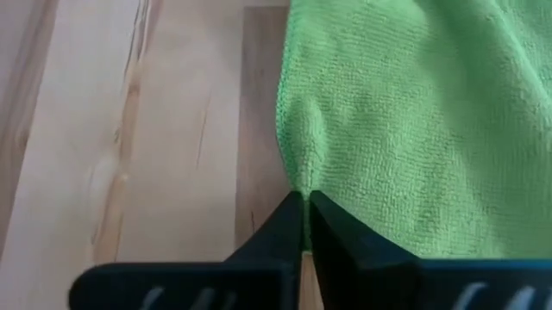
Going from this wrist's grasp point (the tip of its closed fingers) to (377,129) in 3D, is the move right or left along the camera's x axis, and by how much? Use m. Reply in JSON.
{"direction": "right", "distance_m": 0.029}

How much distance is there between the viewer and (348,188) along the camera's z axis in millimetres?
106

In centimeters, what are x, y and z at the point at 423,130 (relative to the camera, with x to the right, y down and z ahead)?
(5.9, -1.0, 11.3)

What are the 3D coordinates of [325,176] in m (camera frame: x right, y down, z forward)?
(0.018, 0.008, 0.107)

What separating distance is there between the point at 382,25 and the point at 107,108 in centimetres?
12.0

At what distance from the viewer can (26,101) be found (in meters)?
0.111

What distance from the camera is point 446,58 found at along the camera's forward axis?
4.77 inches

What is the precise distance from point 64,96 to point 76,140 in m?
0.020

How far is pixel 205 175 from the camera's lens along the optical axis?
10.7 cm

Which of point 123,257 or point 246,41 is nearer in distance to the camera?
point 123,257

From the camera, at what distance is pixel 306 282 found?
100mm

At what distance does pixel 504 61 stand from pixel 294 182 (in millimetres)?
100

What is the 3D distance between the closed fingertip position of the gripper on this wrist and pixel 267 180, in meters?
0.017

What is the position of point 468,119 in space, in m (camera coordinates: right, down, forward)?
(0.079, -0.015, 0.115)

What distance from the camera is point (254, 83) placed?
0.380 feet

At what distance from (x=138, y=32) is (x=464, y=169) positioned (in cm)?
14.7

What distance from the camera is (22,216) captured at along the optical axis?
0.102 m

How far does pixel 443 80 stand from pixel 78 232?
6.18 inches

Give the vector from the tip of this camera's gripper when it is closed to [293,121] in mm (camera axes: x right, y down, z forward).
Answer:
(-4, -32, 2)

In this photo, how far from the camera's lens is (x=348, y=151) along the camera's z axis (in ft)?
0.357

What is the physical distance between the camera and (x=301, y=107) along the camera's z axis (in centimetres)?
11.3

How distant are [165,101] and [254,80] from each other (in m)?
0.037

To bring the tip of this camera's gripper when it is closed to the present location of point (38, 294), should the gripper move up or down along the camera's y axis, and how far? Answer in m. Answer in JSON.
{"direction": "down", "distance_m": 0.030}
